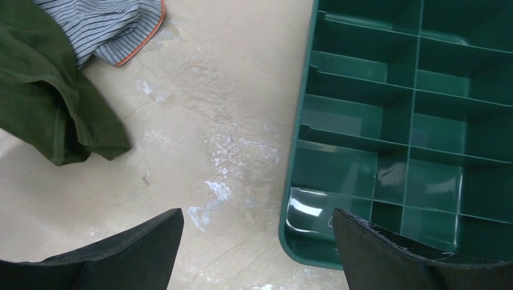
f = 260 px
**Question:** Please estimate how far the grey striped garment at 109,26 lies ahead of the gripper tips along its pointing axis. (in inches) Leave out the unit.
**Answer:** 9.4

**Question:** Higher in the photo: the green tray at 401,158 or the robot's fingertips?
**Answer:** The green tray at 401,158

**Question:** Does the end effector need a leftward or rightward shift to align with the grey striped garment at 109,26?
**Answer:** left

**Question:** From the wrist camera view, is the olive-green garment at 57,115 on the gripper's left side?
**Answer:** Yes

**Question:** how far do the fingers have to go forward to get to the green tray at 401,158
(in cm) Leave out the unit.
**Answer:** 10.8

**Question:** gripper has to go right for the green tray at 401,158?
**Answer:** Yes

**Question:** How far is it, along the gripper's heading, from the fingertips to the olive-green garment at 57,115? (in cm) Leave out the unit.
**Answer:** 14.6

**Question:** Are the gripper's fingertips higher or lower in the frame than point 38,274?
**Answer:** Higher

